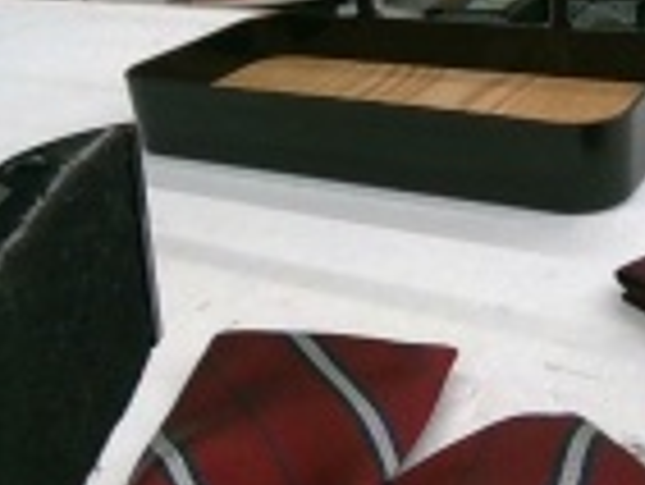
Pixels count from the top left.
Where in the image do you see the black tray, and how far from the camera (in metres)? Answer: column 404, row 139, 0.317 m
